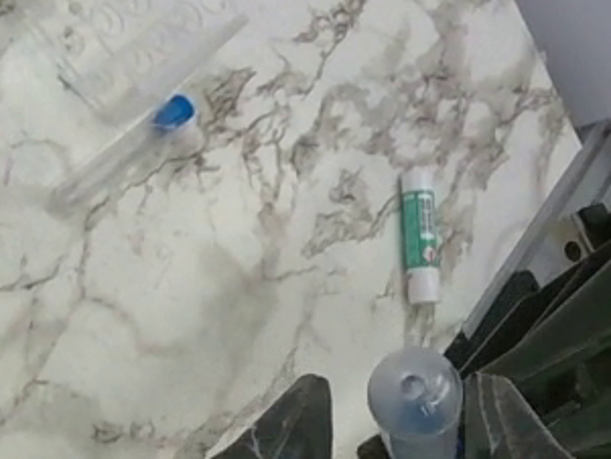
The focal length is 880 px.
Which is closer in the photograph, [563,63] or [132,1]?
[132,1]

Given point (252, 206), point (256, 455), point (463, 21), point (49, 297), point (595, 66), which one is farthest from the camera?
point (595, 66)

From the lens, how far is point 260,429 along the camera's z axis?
4.61 inches

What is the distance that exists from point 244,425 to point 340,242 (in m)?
0.123

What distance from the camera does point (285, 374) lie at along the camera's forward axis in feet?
1.484

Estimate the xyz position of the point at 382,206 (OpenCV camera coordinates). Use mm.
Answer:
(48, -14, 531)

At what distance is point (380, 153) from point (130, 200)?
0.181 meters

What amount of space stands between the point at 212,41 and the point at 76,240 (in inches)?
5.15

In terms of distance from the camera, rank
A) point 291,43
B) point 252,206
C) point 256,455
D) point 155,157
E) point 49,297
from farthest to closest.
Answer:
1. point 291,43
2. point 252,206
3. point 155,157
4. point 49,297
5. point 256,455

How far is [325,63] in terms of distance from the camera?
20.48 inches

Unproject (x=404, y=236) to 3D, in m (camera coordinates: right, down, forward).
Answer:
(0.062, 0.004, 0.538)

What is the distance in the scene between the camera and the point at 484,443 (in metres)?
0.106

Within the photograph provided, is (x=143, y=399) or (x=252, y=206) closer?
(x=143, y=399)

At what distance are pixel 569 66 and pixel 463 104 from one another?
18.0 centimetres

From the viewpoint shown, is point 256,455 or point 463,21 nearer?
point 256,455

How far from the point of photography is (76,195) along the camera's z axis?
1.269 feet

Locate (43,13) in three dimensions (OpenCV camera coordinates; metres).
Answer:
(-0.109, -0.091, 0.400)

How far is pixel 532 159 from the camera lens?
668 millimetres

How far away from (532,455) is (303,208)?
0.389m

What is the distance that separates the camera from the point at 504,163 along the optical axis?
2.091ft

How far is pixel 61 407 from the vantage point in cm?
37.0

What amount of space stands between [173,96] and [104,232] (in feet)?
0.254

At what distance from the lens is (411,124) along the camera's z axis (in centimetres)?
56.6
